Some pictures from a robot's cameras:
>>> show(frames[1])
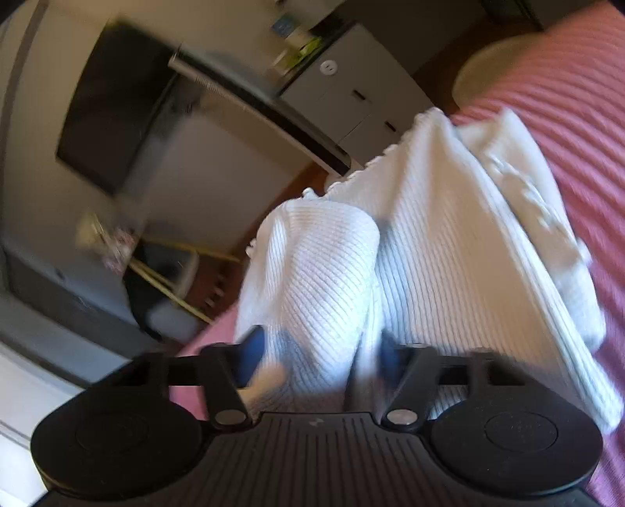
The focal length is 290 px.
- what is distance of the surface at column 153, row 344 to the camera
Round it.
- 2.7 m
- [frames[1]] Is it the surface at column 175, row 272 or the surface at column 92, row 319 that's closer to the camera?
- The surface at column 175, row 272
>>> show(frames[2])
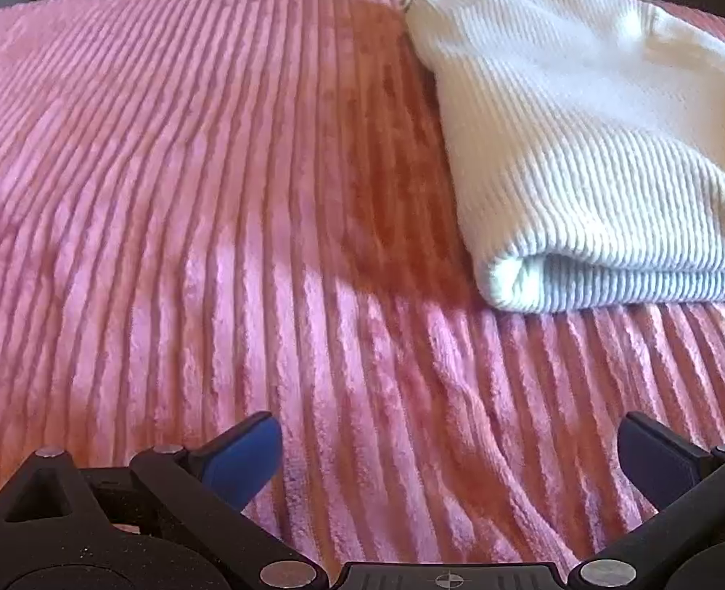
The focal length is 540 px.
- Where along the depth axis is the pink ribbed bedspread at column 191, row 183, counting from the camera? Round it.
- 0.3 m
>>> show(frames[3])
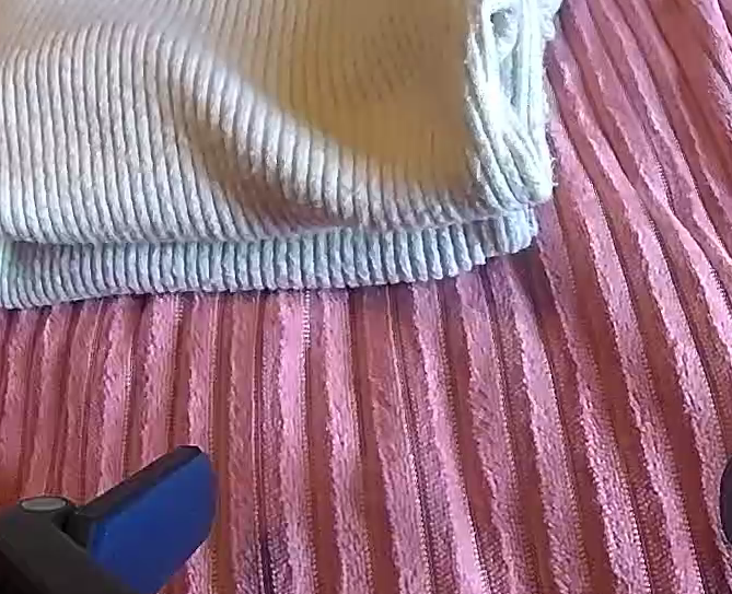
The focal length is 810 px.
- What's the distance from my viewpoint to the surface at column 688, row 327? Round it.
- 0.2 m
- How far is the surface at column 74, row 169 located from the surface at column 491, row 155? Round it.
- 0.1 m
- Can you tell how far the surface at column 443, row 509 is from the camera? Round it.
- 0.2 m
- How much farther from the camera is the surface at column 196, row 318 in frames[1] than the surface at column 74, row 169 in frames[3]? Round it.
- 1.7 m
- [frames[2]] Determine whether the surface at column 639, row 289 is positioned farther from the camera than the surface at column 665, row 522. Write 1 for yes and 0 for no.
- 1
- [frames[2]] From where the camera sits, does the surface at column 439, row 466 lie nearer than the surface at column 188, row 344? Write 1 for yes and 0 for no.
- 1
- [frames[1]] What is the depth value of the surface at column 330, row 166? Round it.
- 1.3 m
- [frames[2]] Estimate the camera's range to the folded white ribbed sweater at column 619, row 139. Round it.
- 0.2 m
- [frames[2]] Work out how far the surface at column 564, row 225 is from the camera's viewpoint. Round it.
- 0.2 m
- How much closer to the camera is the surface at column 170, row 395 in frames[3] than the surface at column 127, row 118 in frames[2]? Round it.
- 0.1 m
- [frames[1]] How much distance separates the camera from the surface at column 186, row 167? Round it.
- 1.5 m
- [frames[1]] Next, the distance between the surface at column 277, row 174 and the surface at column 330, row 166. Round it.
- 0.4 m
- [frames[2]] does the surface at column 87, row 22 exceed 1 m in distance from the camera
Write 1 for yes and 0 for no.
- 0
